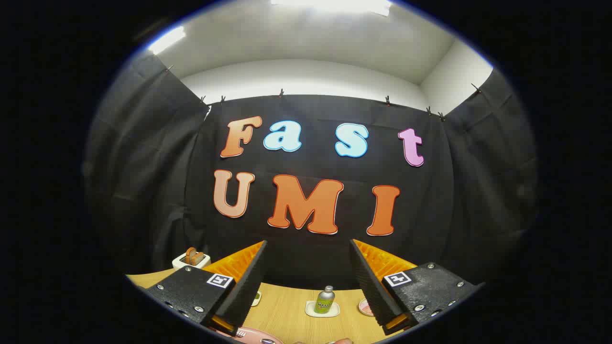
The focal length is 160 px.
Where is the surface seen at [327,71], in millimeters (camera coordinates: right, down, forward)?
(181, -1246, 1235)

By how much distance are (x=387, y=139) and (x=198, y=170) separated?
120.9cm

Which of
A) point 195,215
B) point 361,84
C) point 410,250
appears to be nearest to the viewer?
point 410,250

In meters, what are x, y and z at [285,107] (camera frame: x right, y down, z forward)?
(-0.160, -0.529, 0.904)

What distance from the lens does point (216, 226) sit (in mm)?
787

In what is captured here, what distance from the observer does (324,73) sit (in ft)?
4.034

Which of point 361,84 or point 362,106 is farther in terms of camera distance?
point 361,84

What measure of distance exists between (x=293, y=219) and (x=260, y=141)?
535mm

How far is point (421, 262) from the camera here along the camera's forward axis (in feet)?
2.074

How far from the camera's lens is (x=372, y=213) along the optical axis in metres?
0.731

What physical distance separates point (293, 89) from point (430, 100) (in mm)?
1586

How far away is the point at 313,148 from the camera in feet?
2.702

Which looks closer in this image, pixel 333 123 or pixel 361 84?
pixel 333 123

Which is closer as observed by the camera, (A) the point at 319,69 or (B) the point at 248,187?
(B) the point at 248,187

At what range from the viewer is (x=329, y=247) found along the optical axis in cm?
71.2

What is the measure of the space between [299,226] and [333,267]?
318 millimetres

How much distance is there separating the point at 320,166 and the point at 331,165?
2.14 inches

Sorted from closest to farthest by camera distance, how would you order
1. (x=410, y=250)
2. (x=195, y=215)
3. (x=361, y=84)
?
1. (x=410, y=250)
2. (x=195, y=215)
3. (x=361, y=84)

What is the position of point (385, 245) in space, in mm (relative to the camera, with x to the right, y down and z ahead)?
(393, 411, 693)

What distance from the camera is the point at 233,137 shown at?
0.886m

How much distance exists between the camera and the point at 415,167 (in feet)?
2.498

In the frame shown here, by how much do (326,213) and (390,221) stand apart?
0.343 meters

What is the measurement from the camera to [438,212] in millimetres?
680
